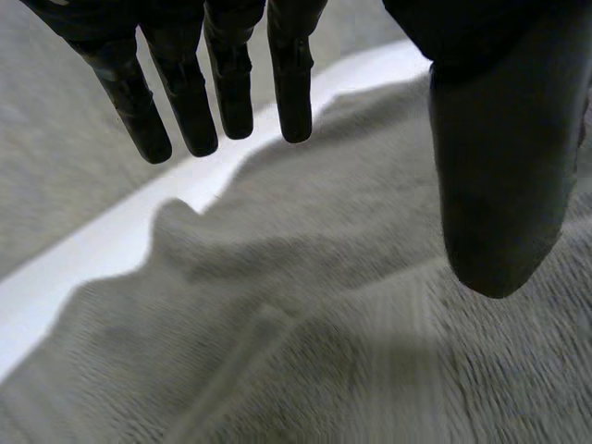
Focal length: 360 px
what is distance of pixel (106, 127) to the camera
No need to be exact. 57 centimetres
Which of these is closer to the viewer: pixel (113, 123) or pixel (16, 231)? pixel (16, 231)
Could you estimate how far pixel (19, 285) is from the camera? No need to be exact. 45 centimetres
From the camera's point of view, is pixel (92, 89) more than 30 centimetres away? yes
